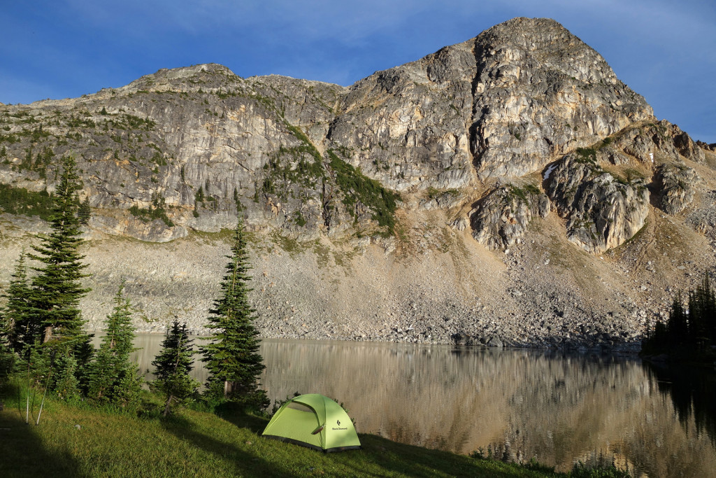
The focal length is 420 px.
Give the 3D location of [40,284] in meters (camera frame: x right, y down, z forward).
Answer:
(-14.58, 2.09, 19.39)

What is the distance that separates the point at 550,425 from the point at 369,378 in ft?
48.5

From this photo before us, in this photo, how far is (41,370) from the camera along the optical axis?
16.3 metres

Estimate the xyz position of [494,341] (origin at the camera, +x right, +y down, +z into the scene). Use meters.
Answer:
(22.73, 17.09, 70.25)

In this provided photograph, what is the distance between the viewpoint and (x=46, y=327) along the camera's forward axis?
19969 millimetres

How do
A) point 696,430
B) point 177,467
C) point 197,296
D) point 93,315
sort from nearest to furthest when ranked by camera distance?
1. point 177,467
2. point 696,430
3. point 93,315
4. point 197,296

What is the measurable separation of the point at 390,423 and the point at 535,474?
9277mm

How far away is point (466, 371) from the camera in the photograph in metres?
41.6

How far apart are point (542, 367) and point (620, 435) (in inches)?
1016

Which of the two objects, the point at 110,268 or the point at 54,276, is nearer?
the point at 54,276

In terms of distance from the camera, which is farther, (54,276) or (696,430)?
(696,430)

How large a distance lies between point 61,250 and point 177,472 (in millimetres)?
15267

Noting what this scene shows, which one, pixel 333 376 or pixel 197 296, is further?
pixel 197 296

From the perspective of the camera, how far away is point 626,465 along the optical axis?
59.7ft

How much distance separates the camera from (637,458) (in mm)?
19375

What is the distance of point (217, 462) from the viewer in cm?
1181

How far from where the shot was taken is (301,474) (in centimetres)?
1202

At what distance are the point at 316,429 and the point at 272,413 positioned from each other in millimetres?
6308

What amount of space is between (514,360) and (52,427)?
49.7 meters

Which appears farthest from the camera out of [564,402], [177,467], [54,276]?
[564,402]

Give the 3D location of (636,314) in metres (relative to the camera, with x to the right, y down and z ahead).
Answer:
(51.97, 14.08, 78.81)

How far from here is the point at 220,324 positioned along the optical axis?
2202 centimetres

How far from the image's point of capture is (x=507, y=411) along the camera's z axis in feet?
88.2
